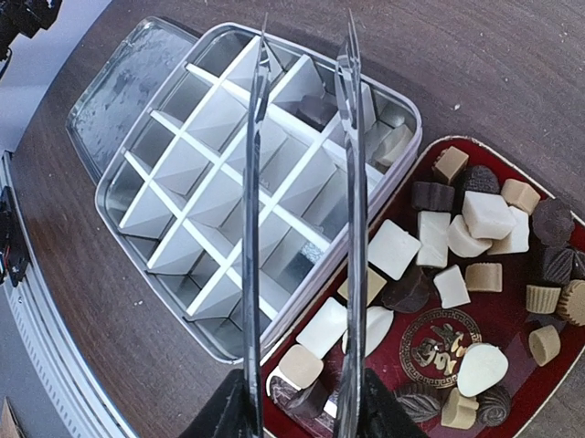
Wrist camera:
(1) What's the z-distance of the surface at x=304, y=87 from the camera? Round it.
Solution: 20 cm
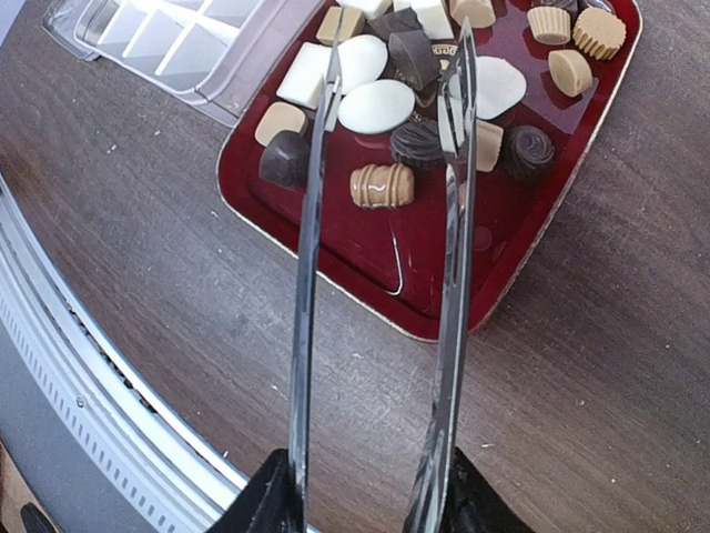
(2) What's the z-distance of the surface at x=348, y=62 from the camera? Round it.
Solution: 18 cm
